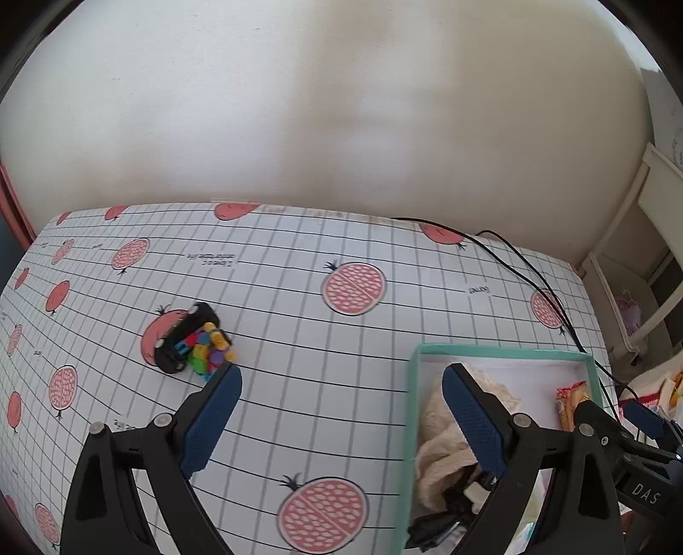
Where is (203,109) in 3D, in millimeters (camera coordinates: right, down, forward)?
(-215, -287, 292)

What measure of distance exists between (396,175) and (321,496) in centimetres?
39.7

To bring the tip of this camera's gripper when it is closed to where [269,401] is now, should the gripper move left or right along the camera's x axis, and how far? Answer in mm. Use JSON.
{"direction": "left", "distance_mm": 57}

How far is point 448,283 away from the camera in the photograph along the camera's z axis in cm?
28.0

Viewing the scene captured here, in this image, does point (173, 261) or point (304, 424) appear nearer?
point (304, 424)

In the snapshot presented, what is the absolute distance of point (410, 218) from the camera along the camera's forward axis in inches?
13.80

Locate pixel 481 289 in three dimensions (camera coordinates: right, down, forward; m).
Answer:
(0.165, -0.006, 0.277)

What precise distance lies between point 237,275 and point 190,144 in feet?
0.93

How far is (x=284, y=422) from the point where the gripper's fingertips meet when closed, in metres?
0.10

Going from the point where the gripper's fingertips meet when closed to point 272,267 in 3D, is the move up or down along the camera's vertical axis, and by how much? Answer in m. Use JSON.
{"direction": "up", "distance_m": 0.063}

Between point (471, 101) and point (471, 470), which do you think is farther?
point (471, 101)

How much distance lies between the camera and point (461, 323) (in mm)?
249

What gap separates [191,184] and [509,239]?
58.8 cm

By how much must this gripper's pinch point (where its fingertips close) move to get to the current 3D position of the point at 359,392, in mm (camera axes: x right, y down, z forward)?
(15, 46, 75)

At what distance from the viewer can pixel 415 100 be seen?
0.858ft

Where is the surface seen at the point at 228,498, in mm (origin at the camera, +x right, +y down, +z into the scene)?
(-87, 157, 142)

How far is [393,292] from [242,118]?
33.0cm

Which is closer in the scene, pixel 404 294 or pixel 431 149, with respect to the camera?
pixel 404 294

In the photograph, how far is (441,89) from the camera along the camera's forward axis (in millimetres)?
241

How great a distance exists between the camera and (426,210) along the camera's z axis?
0.39 metres

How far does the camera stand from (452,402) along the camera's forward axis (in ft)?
0.32

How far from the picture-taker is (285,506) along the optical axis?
0.474ft

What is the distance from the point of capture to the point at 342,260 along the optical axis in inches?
11.49

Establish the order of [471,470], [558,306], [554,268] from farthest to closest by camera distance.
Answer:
[554,268] → [558,306] → [471,470]

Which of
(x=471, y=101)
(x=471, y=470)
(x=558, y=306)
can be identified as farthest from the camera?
(x=558, y=306)

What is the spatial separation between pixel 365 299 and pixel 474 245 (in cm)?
18.4

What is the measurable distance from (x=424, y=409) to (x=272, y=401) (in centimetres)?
11.9
